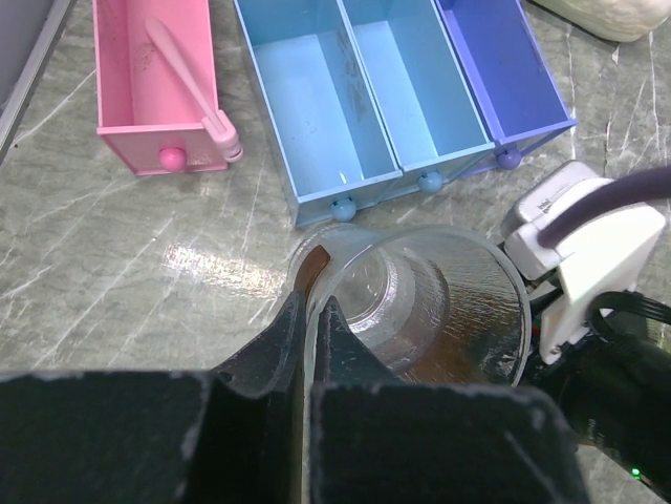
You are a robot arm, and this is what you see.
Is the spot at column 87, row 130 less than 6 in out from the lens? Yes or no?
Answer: No.
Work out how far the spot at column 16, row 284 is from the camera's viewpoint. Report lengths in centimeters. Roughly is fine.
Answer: The depth is 30 cm.
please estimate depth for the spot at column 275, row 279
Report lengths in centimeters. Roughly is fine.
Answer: About 33 cm.
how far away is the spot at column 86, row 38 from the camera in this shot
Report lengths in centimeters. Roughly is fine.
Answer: Depth: 34 cm.
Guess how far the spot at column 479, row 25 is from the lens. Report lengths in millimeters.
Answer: About 373 mm from the camera.
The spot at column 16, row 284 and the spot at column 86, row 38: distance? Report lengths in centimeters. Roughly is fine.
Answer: roughly 21 cm
